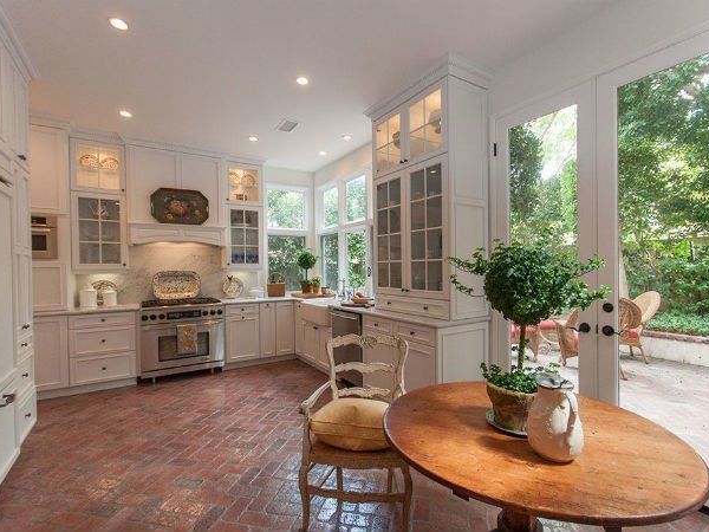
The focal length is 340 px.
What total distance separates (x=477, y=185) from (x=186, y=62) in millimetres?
2565

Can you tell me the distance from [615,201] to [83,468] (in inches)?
156

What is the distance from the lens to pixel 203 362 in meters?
4.32

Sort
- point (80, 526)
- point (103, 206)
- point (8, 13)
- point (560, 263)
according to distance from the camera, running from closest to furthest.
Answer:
point (560, 263)
point (80, 526)
point (8, 13)
point (103, 206)

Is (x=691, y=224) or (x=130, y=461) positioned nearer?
(x=691, y=224)

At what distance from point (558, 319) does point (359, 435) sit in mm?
1776

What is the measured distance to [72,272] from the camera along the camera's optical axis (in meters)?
3.99

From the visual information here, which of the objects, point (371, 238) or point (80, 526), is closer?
point (80, 526)

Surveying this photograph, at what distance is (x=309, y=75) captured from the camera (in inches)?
115

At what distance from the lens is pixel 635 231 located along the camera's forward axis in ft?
6.99

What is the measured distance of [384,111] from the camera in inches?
135

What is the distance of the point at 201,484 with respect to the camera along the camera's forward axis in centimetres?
217

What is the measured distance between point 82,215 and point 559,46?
5.03 m

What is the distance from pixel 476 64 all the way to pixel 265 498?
11.4 feet

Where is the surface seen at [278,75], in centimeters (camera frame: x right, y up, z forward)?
(-65, 162, 292)

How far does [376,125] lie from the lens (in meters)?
3.59

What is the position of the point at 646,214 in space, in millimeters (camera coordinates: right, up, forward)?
(1802, 316, 2088)

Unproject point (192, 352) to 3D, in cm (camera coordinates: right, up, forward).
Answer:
(-199, -107, 424)

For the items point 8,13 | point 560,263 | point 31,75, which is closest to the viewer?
point 560,263

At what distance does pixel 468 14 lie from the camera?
2.23m

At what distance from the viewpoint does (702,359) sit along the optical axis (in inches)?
75.8

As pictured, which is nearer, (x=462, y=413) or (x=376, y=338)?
(x=462, y=413)

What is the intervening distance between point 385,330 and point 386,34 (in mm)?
2393
